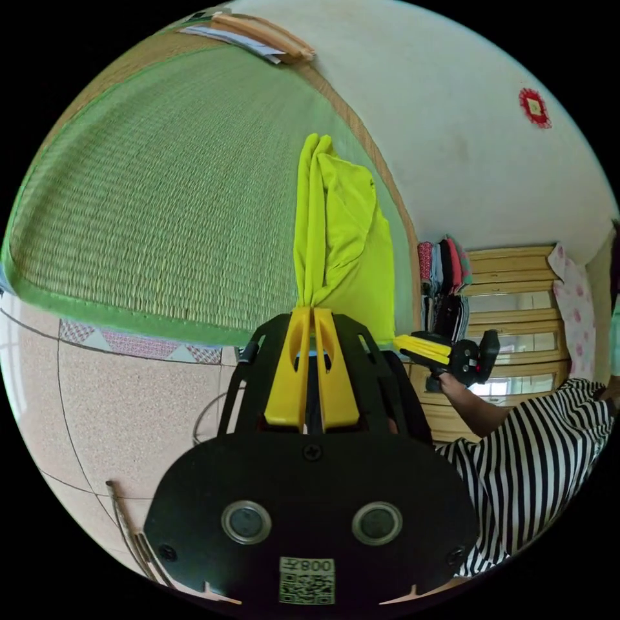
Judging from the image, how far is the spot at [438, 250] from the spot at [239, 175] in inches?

62.6 inches

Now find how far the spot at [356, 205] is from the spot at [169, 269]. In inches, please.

11.6 inches

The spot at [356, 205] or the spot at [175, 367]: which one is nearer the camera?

the spot at [356, 205]

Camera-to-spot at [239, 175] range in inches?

5.8 inches

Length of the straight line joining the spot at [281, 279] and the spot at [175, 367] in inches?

22.9 inches

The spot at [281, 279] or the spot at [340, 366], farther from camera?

the spot at [281, 279]

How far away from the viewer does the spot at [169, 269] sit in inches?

4.0 inches

